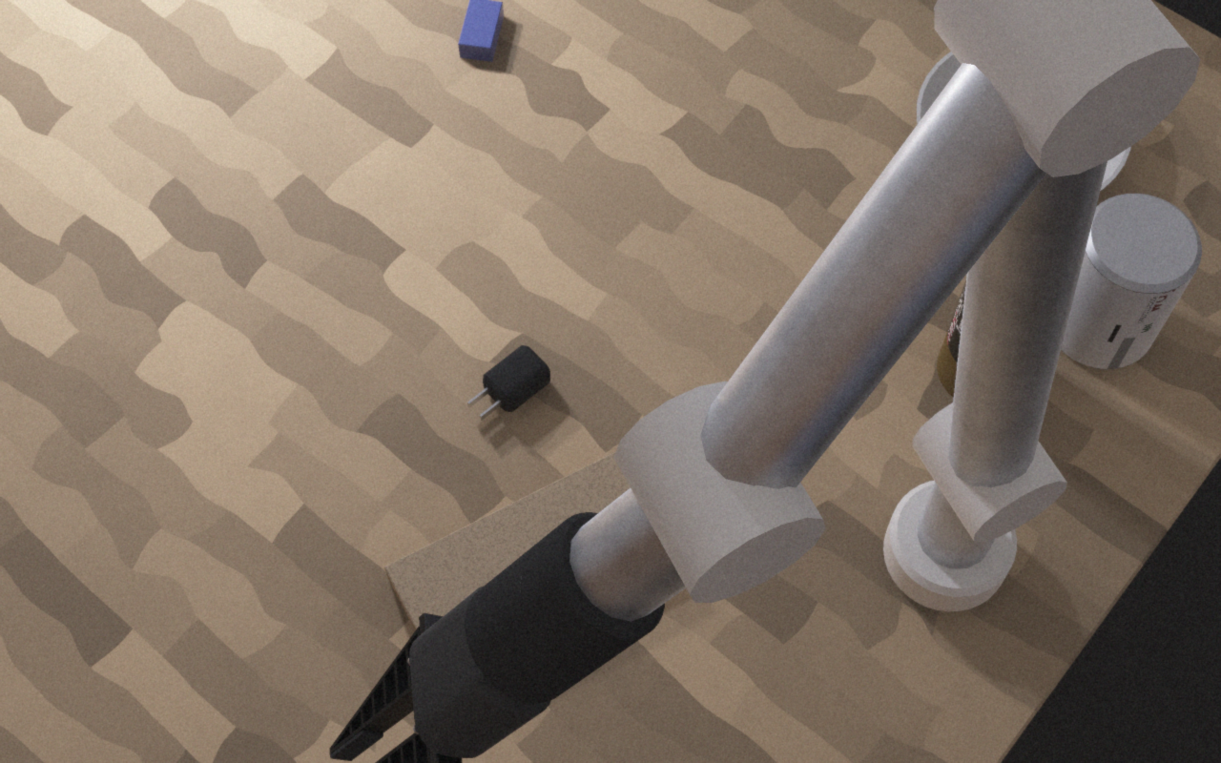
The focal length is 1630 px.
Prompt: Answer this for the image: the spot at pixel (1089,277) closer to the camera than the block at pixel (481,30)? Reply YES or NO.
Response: YES.

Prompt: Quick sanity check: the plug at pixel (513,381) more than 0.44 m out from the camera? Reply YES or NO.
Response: YES.

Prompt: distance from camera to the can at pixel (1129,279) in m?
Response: About 1.012 m.

